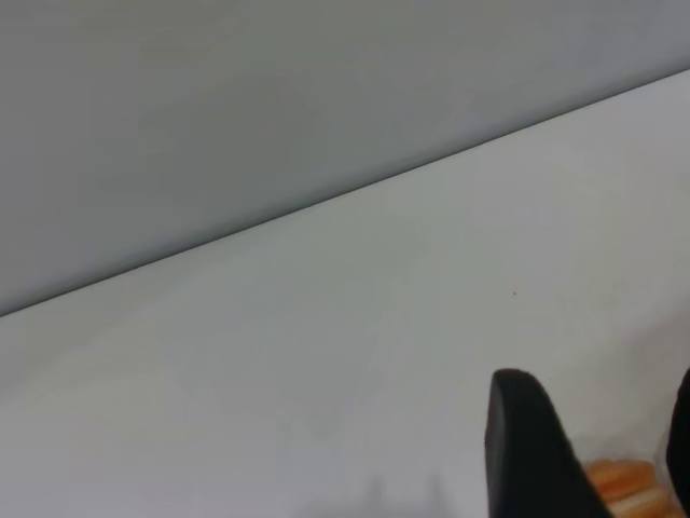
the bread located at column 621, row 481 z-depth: 0.37 m
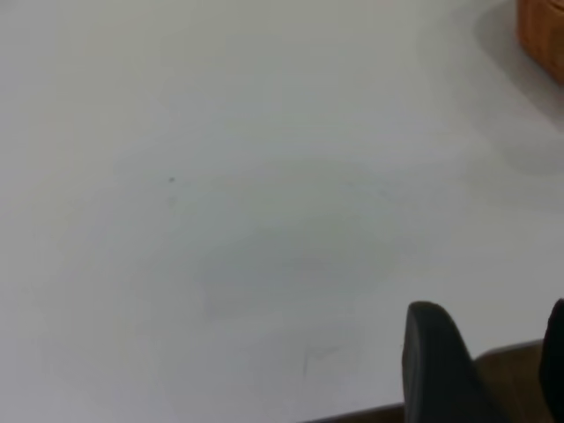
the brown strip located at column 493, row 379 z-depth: 0.41 m
